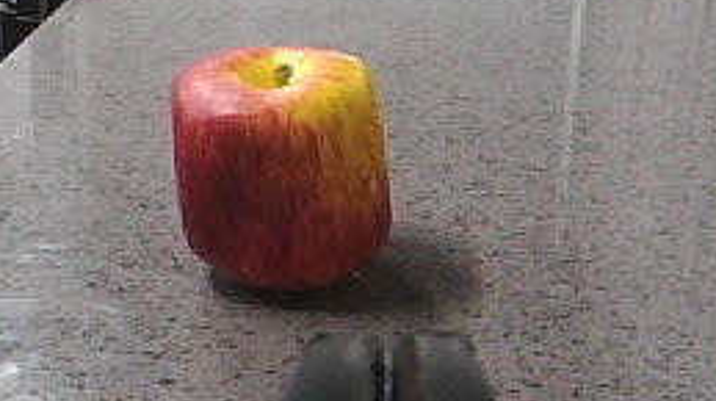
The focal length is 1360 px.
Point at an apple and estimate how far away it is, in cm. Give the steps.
Pixel: (277, 134)
Edges: (271, 49), (290, 288)
Apparent size = √((290 - 271)² + (288 - 49)²) = 240 px
Physical size ≈ 7.3 cm
Depth = focal length × physical size / apparent size = 1360 × 7.3 / 240 = 41.4 cm
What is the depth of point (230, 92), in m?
0.40
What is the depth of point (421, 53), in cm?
64.3
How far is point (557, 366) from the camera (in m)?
0.37
